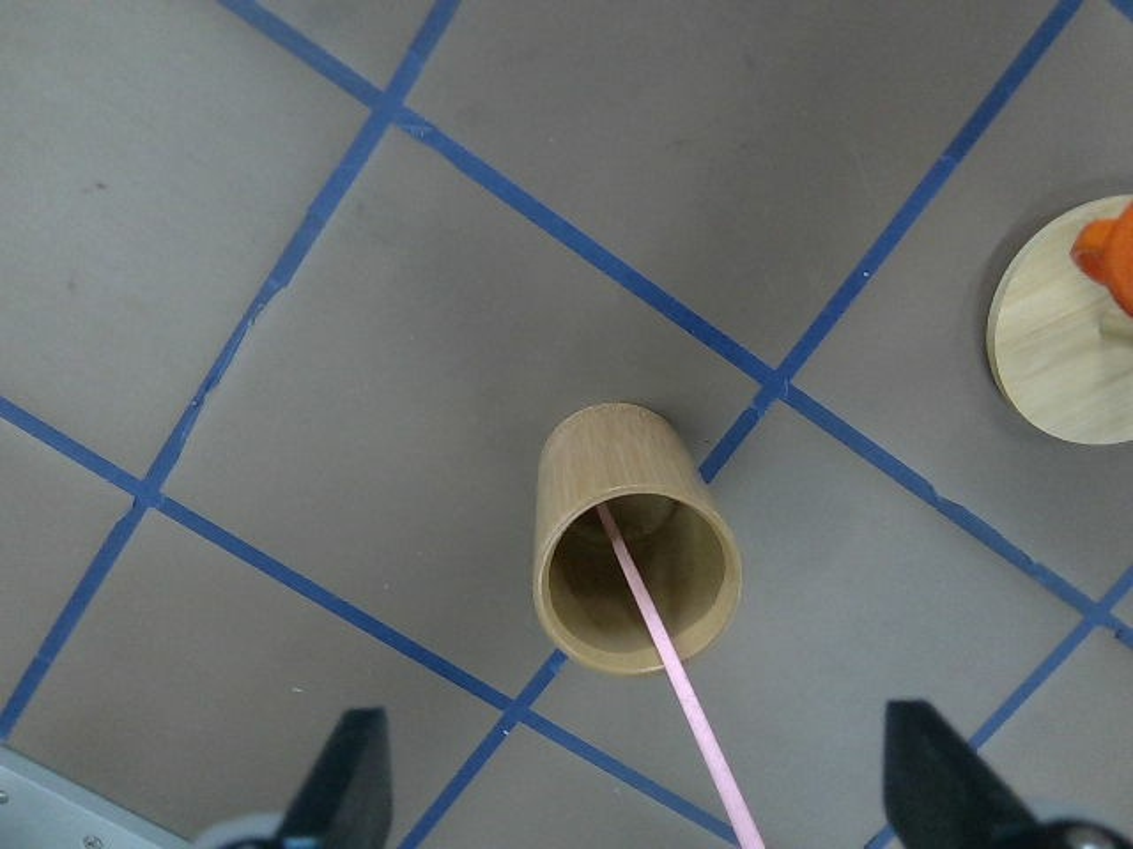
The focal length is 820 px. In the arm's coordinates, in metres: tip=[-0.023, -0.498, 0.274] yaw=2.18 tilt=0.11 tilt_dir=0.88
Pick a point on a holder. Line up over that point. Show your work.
Holder: pixel (602, 451)
Going straight down, the gripper lands at: (589, 486)
Gap right in the image ≈ 0.008 m
Gap up in the image ≈ 0.006 m
Image right, in the arm's axes = (cos(yaw), sin(yaw)) = (cos(2.18), sin(2.18)) = (-0.572, 0.820)
Image up, in the arm's axes = (-sin(yaw), cos(yaw)) = (-0.820, -0.572)
Move = gap right × image right + gap up × image up = 0.008 × (-0.572, 0.820) + 0.006 × (-0.820, -0.572) = (-0.009, 0.003) m
New position = tip + move = (-0.023, -0.498) + (-0.009, 0.003) = (-0.032, -0.495) m
Distance to move = √((-0.009)² + 0.003²) = 0.009 m
Lined up before moving (within 0.02 m)? 0.009 < 0.02, so yes
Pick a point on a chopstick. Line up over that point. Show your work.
Chopstick: pixel (696, 718)
Going straight down, the gripper lands at: (589, 486)
Gap right in the image ≈ 0.035 m
Gap up in the image ≈ -0.077 m
Image right, in the arm's axes = (cos(yaw), sin(yaw)) = (cos(2.18), sin(2.18)) = (-0.572, 0.820)
Image up, in the arm's axes = (-sin(yaw), cos(yaw)) = (-0.820, -0.572)
Move = gap right × image right + gap up × image up = 0.035 × (-0.572, 0.820) + (-0.077) × (-0.820, -0.572) = (0.043, 0.073) m
New position = tip + move = (-0.023, -0.498) + (0.043, 0.073) = (0.020, -0.425) m
Distance to move = √(0.043² + 0.073²) = 0.085 m
Lined up before moving (within 0.02 m)? 0.085 ≥ 0.02, so no
